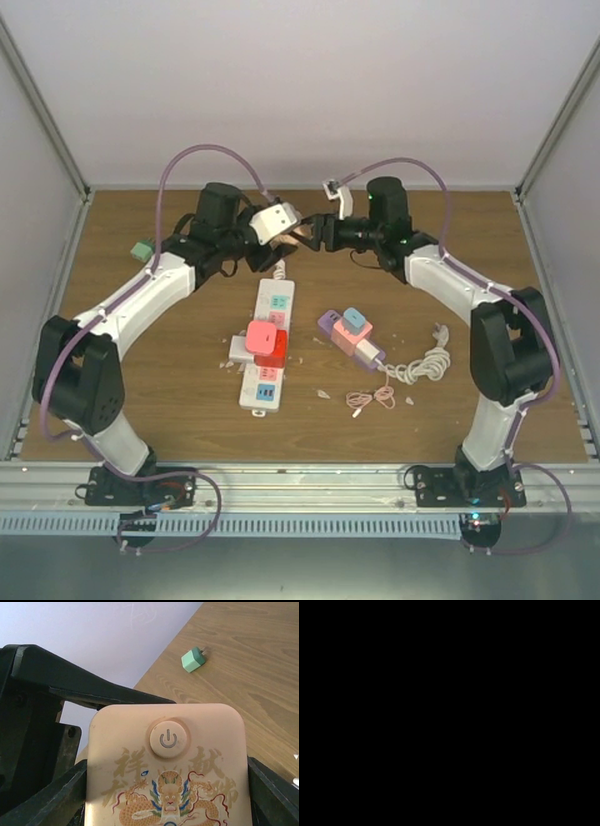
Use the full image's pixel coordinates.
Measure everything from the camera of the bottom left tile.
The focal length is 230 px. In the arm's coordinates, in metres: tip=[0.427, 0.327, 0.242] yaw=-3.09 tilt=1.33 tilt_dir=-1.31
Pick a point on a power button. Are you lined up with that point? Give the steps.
Power button: pixel (167, 739)
Spot straight below the gripper: (168, 771)
Error right in the picture ≈ 0.016 m
Error up in the picture ≈ -0.001 m
Picture right, in the arm's axes = (cos(yaw), sin(yaw)) = (cos(-3.09), sin(-3.09)) = (-0.999, -0.052)
Picture up, in the arm's axes = (-sin(yaw), cos(yaw)) = (0.052, -0.999)
Move = error right * picture right + error up * picture up = 0.016 * (-0.999, -0.052) + (-0.001) * (0.052, -0.999) = (-0.016, 0.000) m
Target = tip + move = (0.427, 0.327) + (-0.016, 0.000) = (0.411, 0.327) m
Distance to move = sqrt((-0.016)^2 + 0.000^2) = 0.016 m
Lined up (within 0.02 m)? 0.016 < 0.02, so yes
